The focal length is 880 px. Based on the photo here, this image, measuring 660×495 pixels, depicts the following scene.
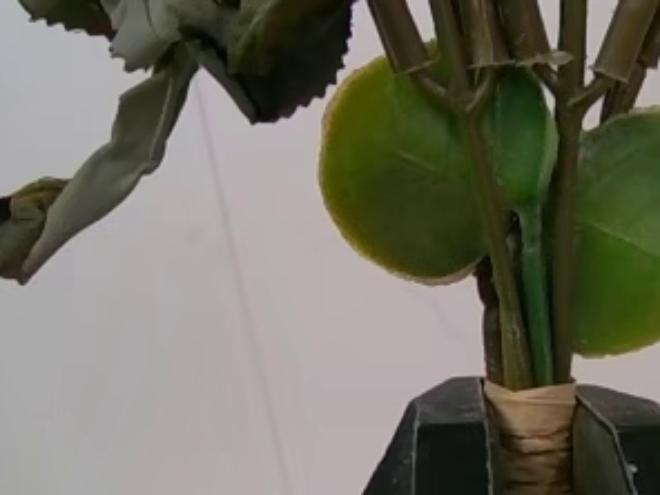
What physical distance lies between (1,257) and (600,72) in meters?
0.076

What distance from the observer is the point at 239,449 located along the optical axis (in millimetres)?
677

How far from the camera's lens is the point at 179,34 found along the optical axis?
0.107m

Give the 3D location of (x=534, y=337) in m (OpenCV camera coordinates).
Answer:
(0.023, 0.010, 0.097)

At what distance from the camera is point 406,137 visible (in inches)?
4.02

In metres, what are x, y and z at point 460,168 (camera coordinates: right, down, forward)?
(0.015, -0.009, 0.100)

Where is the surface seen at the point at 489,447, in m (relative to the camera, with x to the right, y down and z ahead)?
(0.015, 0.018, 0.079)

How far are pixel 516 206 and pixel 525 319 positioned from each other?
13 millimetres

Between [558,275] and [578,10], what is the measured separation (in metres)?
0.031

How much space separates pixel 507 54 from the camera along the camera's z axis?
10.0 centimetres

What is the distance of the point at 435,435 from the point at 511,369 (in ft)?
0.063

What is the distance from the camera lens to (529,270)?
3.86 inches

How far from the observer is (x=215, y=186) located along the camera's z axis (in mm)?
654

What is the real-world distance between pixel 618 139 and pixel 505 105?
0.048 feet

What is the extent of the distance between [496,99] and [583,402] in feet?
0.116

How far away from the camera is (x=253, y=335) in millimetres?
659

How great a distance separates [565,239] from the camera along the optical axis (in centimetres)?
9.8

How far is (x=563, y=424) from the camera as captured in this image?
9.1 centimetres
